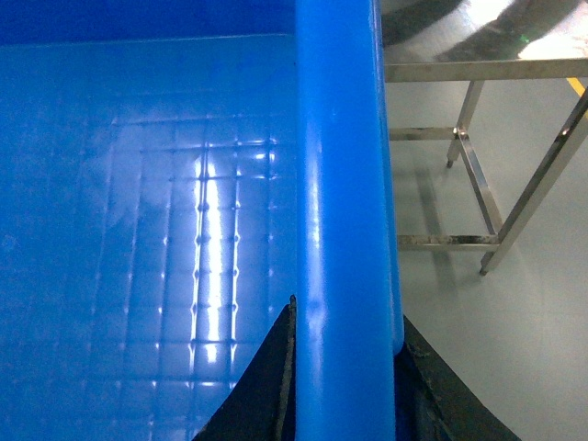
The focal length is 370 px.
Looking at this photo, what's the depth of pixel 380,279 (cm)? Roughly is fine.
7cm
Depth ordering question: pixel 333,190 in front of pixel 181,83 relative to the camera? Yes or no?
yes
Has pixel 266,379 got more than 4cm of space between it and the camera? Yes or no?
yes
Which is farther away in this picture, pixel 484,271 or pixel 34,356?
pixel 484,271
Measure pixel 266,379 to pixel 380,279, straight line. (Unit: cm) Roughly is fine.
3cm
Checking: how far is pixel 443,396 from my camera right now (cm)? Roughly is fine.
7cm
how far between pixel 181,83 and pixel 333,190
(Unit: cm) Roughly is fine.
23cm
